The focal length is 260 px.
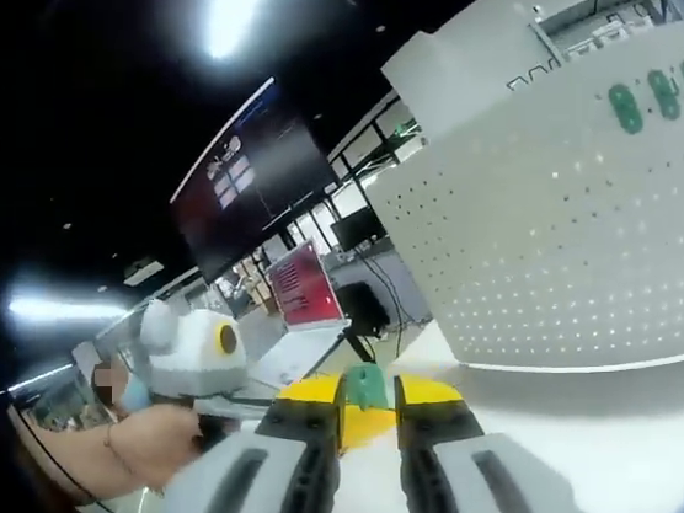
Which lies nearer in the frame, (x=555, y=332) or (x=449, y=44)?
(x=555, y=332)

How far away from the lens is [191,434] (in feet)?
0.405

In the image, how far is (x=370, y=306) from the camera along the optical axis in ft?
8.474

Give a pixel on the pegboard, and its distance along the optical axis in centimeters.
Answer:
(572, 197), 17.2 centimeters

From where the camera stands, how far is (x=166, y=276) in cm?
517.3

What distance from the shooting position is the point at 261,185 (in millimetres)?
627

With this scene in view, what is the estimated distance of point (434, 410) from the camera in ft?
0.254

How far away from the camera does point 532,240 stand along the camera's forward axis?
23.0 centimetres

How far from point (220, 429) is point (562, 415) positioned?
373 mm

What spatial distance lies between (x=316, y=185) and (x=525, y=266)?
1.485 ft

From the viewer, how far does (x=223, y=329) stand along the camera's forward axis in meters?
0.174

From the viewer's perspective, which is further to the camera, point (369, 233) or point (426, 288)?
point (369, 233)

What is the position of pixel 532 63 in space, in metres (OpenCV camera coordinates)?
(1.693, -1.802, 1.401)

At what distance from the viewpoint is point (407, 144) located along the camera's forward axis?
11.866 feet

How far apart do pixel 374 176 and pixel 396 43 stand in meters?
2.548

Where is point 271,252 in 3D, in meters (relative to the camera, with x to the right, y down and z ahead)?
(-1.339, -0.067, 4.816)

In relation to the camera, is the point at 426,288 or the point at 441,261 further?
the point at 426,288

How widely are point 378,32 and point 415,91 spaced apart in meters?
0.807
